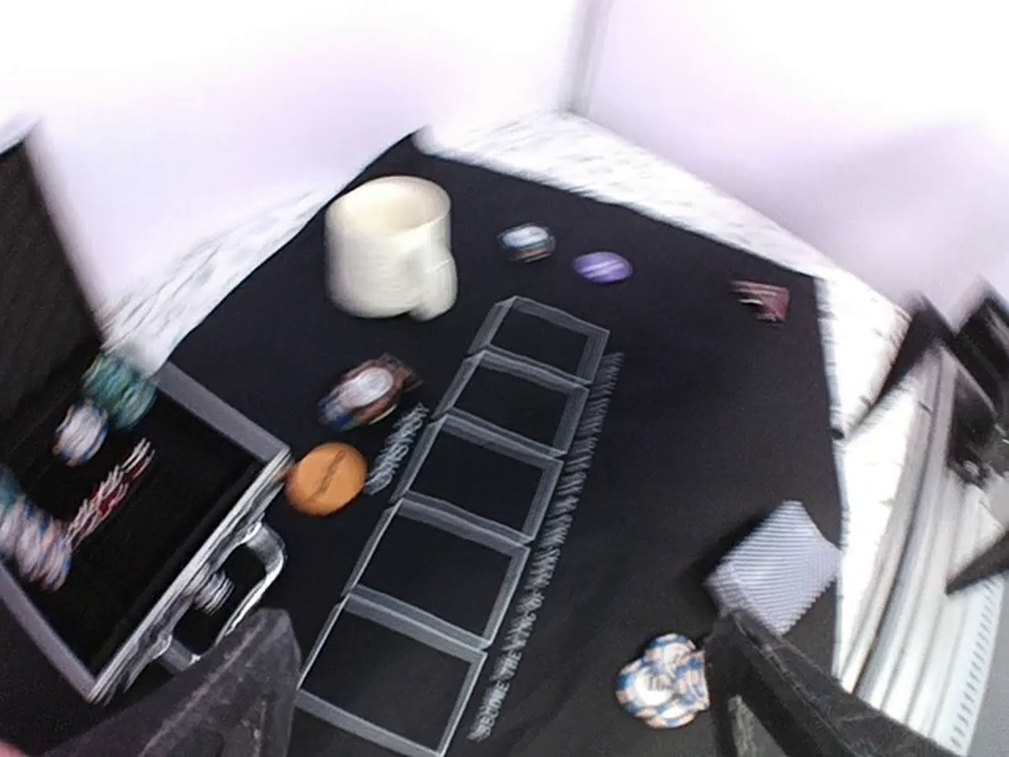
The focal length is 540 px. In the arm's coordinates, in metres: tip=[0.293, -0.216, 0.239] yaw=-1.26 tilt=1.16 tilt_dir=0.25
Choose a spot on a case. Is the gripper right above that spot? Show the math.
Case: at (51, 327)
Where the gripper would land: (448, 720)
Gap right in the picture ≈ -0.330 m
Gap up in the picture ≈ 0.211 m
Picture right, in the arm's axes = (cos(yaw), sin(yaw)) = (cos(-1.26), sin(-1.26)) = (0.306, -0.952)
Picture up, in the arm's axes = (-sin(yaw), cos(yaw)) = (0.952, 0.306)
Move = gap right × picture right + gap up × picture up = -0.330 × (0.306, -0.952) + 0.211 × (0.952, 0.306) = (0.100, 0.379) m
Goal = tip + move = (0.293, -0.216) + (0.100, 0.379) = (0.393, 0.163) m
Length of the move = √(0.100² + 0.379²) = 0.392 m
Lined up (within 0.02 m)? 0.392 ≥ 0.02, so no
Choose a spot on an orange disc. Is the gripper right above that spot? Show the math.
Orange disc: at (327, 480)
Where the gripper would land: (448, 720)
Gap right in the picture ≈ -0.092 m
Gap up in the picture ≈ 0.156 m
Picture right, in the arm's axes = (cos(yaw), sin(yaw)) = (cos(-1.26), sin(-1.26)) = (0.306, -0.952)
Picture up, in the arm's axes = (-sin(yaw), cos(yaw)) = (0.952, 0.306)
Move = gap right × picture right + gap up × picture up = -0.092 × (0.306, -0.952) + 0.156 × (0.952, 0.306) = (0.120, 0.135) m
Goal = tip + move = (0.293, -0.216) + (0.120, 0.135) = (0.413, -0.081) m
Length of the move = √(0.120² + 0.135²) = 0.181 m
Lined up (within 0.02 m)? 0.181 ≥ 0.02, so no
